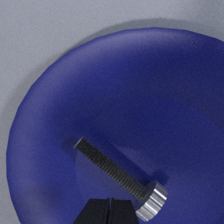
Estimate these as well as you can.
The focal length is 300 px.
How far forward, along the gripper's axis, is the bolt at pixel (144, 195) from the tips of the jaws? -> 2.6 centimetres
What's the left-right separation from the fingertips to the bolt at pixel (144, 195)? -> right: 1.3 centimetres
